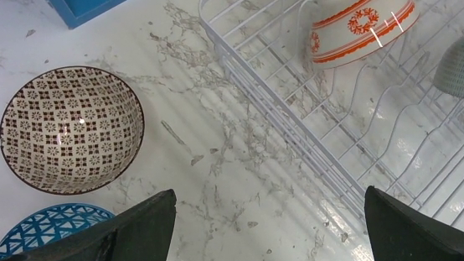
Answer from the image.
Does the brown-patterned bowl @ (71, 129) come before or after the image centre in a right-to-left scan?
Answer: after
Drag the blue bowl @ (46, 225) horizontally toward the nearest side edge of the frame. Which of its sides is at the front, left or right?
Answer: left
